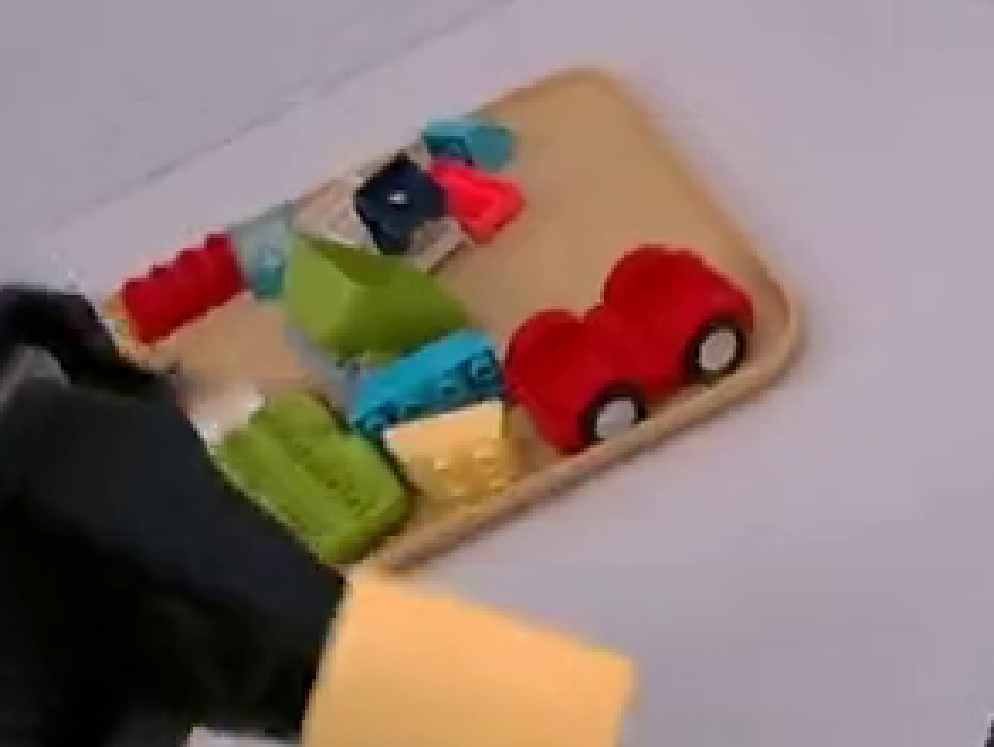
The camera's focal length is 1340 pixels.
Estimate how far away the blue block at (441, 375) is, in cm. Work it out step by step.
Real size ≈ 6.3 cm
Endpoints: (346, 403), (496, 360)
Size in the image = √((496 − 346)² + (403 − 360)²) = 156 px
Distance from the camera = focal length × real size ÷ size in the image = 1340 × 6.3 ÷ 156 = 54.1 cm
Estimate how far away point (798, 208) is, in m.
0.579
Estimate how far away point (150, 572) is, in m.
0.171
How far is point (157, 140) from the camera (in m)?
0.818
